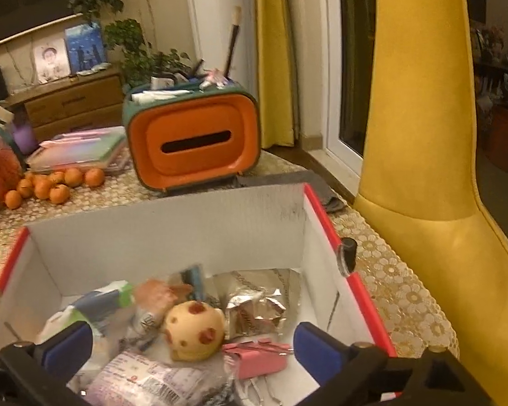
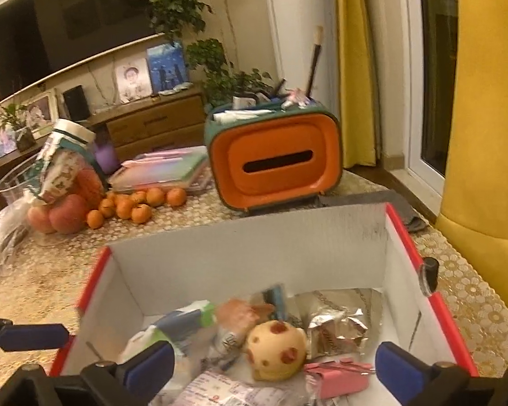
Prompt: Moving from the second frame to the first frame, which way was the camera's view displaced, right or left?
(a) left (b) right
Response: b

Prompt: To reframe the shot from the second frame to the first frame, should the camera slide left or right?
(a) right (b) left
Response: a

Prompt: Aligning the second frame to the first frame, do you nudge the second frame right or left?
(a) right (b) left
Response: b

